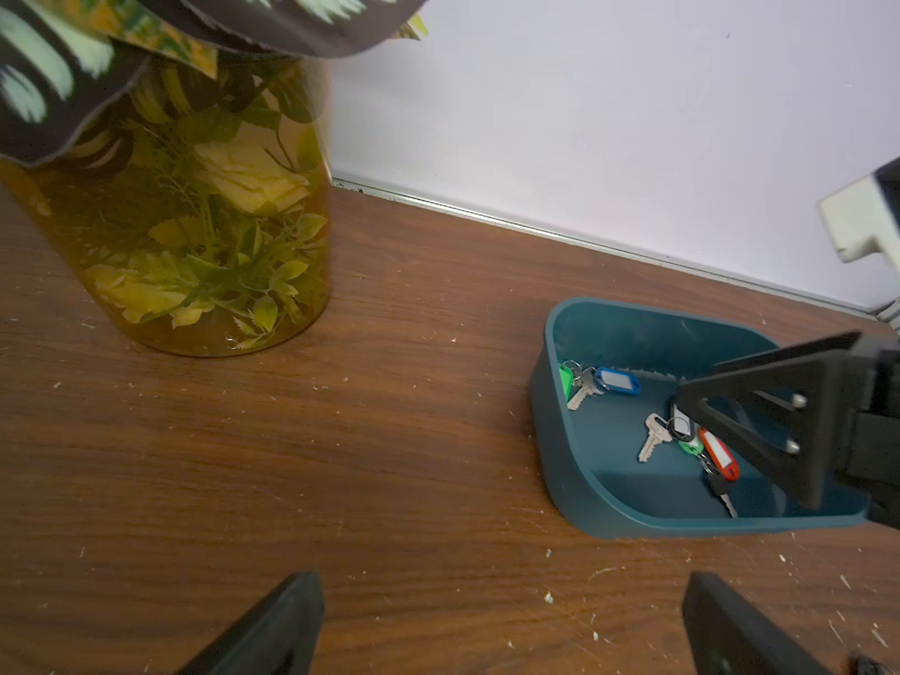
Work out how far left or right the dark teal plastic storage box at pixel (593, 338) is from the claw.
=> 87 mm right
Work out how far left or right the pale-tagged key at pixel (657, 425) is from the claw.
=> 142 mm right
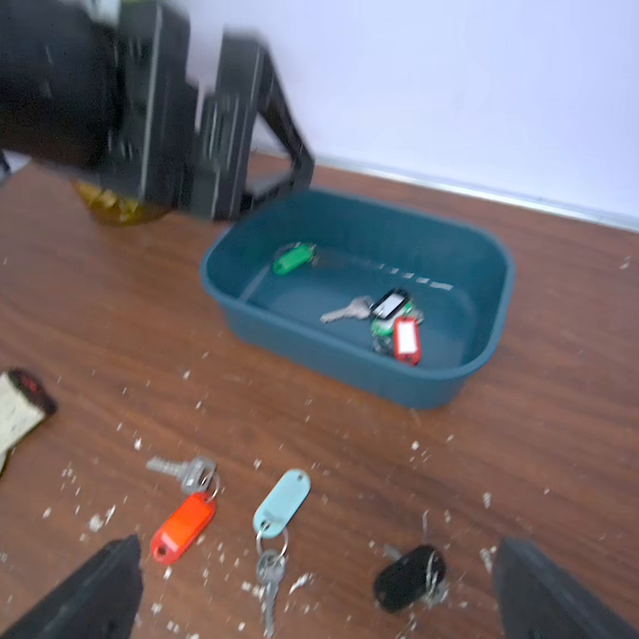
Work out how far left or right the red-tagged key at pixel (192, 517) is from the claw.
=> 77 mm left
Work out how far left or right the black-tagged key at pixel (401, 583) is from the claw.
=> 63 mm right
